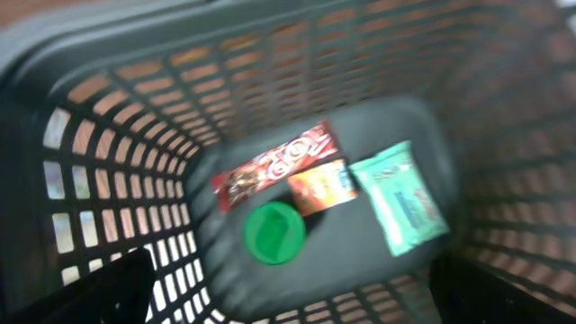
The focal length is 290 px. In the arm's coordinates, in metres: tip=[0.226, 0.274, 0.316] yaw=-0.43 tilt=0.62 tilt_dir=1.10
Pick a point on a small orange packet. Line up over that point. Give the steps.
Small orange packet: pixel (321, 187)
Going straight down, the gripper lands at: (281, 228)
Offset right in the picture ~ 0.050 m
Offset up in the picture ~ 0.047 m
Picture right, in the arm's axes = (cos(yaw), sin(yaw)) = (cos(-0.43), sin(-0.43)) = (0.909, -0.417)
Picture up, in the arm's axes = (-sin(yaw), cos(yaw)) = (0.417, 0.909)
Move = offset right * picture right + offset up * picture up = 0.050 * (0.909, -0.417) + 0.047 * (0.417, 0.909) = (0.065, 0.022) m
Goal = tip + move = (0.226, 0.274) + (0.065, 0.022) = (0.291, 0.296) m
Distance to move = sqrt(0.065**2 + 0.022**2) = 0.069 m
Already lined up (within 0.02 m)? 0.069 >= 0.02, so no
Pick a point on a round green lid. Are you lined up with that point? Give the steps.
Round green lid: pixel (274, 231)
Going straight down, the gripper lands at: (281, 228)
Offset right in the picture ~ -0.007 m
Offset up in the picture ~ -0.003 m
Picture right, in the arm's axes = (cos(yaw), sin(yaw)) = (cos(-0.43), sin(-0.43)) = (0.909, -0.417)
Picture up, in the arm's axes = (-sin(yaw), cos(yaw)) = (0.417, 0.909)
Move = offset right * picture right + offset up * picture up = -0.007 * (0.909, -0.417) + (-0.003) * (0.417, 0.909) = (-0.008, 0.000) m
Goal = tip + move = (0.226, 0.274) + (-0.008, 0.000) = (0.218, 0.274) m
Distance to move = sqrt((-0.008)**2 + 0.000**2) = 0.008 m
Lined up (within 0.02 m)? 0.008 < 0.02, so yes
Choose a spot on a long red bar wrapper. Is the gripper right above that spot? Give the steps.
Long red bar wrapper: pixel (274, 166)
Going straight down, the gripper lands at: (281, 228)
Offset right in the picture ~ -0.010 m
Offset up in the picture ~ 0.076 m
Picture right, in the arm's axes = (cos(yaw), sin(yaw)) = (cos(-0.43), sin(-0.43)) = (0.909, -0.417)
Picture up, in the arm's axes = (-sin(yaw), cos(yaw)) = (0.417, 0.909)
Move = offset right * picture right + offset up * picture up = -0.010 * (0.909, -0.417) + 0.076 * (0.417, 0.909) = (0.023, 0.073) m
Goal = tip + move = (0.226, 0.274) + (0.023, 0.073) = (0.249, 0.347) m
Distance to move = sqrt(0.023**2 + 0.073**2) = 0.077 m
Lined up (within 0.02 m)? 0.077 >= 0.02, so no
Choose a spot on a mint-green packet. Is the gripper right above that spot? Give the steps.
Mint-green packet: pixel (401, 198)
Going straight down, the gripper lands at: (281, 228)
Offset right in the picture ~ 0.152 m
Offset up in the picture ~ 0.034 m
Picture right, in the arm's axes = (cos(yaw), sin(yaw)) = (cos(-0.43), sin(-0.43)) = (0.909, -0.417)
Picture up, in the arm's axes = (-sin(yaw), cos(yaw)) = (0.417, 0.909)
Move = offset right * picture right + offset up * picture up = 0.152 * (0.909, -0.417) + 0.034 * (0.417, 0.909) = (0.152, -0.032) m
Goal = tip + move = (0.226, 0.274) + (0.152, -0.032) = (0.378, 0.242) m
Distance to move = sqrt(0.152**2 + (-0.032)**2) = 0.155 m
Lined up (within 0.02 m)? 0.155 >= 0.02, so no
